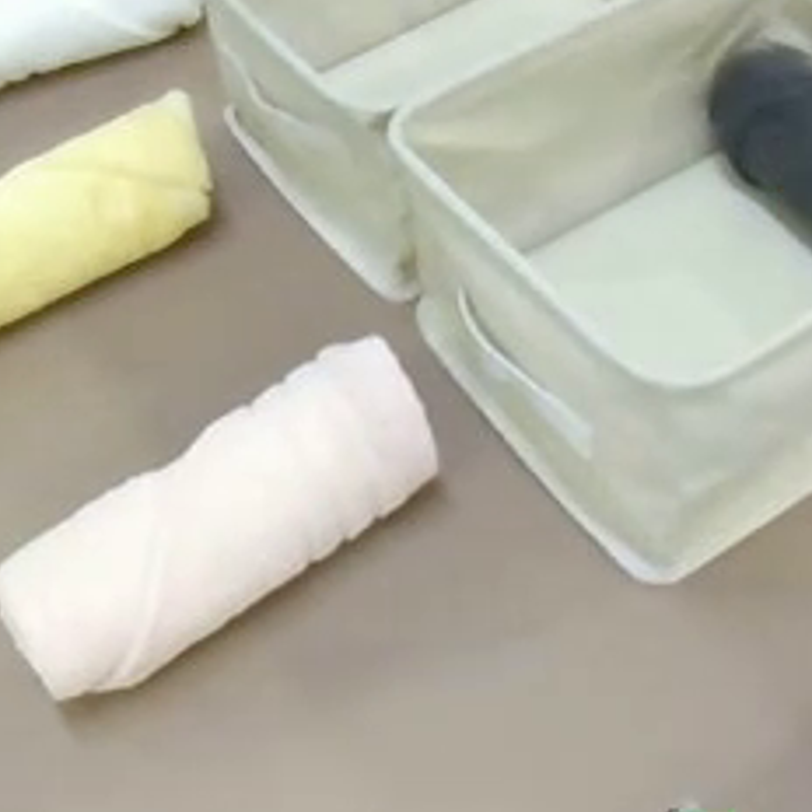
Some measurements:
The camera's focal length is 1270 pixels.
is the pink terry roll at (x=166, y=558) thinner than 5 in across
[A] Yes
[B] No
A
